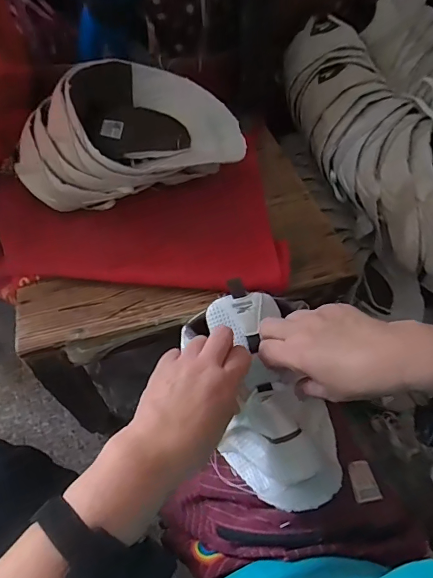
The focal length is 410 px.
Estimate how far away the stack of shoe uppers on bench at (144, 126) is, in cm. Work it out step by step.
Edge pixels: (15, 173), (224, 104)
True span ≈ 27.6 cm
Apparent span = √((224 − 15)² + (173 − 104)²) = 220 px
Depth = focal length × true span / apparent span = 410 × 27.6 / 220 = 51.4 cm
